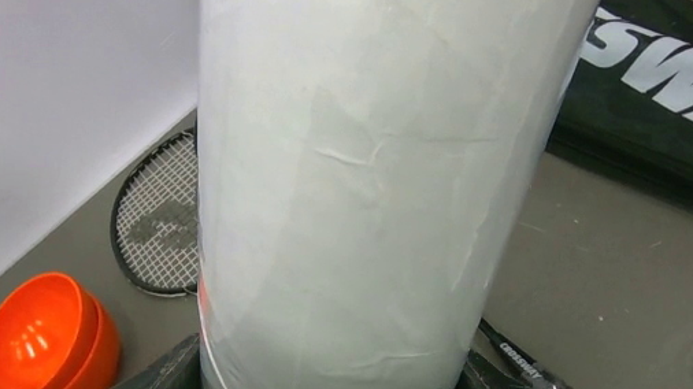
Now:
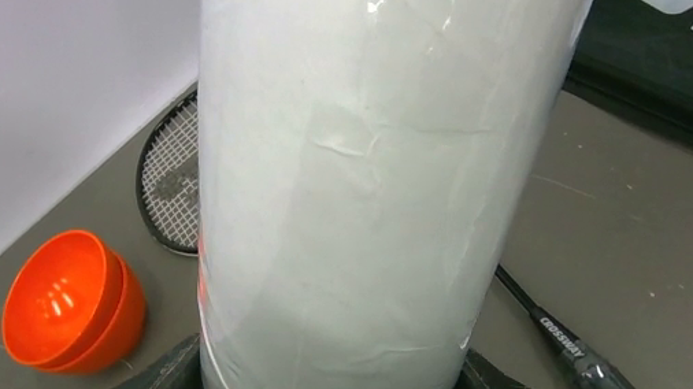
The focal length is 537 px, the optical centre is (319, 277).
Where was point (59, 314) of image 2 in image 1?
[33, 356]
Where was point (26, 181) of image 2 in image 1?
[0, 228]
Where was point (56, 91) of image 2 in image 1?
[33, 140]
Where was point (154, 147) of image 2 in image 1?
[128, 193]
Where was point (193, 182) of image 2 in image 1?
[167, 225]
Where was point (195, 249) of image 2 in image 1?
[169, 289]
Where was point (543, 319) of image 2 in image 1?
[502, 345]
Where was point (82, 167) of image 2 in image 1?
[57, 214]
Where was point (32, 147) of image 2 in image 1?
[7, 194]
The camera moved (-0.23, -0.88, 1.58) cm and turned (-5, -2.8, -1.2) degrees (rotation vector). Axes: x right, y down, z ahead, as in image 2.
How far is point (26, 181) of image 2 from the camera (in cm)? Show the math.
Same point in image 1: (0, 228)
Lens distortion: small
Without the rotation = (0, 228) rotated by (5, 2.8, 1.2) degrees = (32, 176)
Parallax in x = 32 - 26 = 6 px, too small to triangulate
Depth ≈ 62.4 cm
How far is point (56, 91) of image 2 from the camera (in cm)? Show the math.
Same point in image 1: (33, 140)
Lens distortion: small
Without the rotation = (33, 140) rotated by (5, 2.8, 1.2) degrees = (62, 87)
Parallax in x = 62 - 56 = 6 px, too small to triangulate
Depth ≈ 58.4 cm
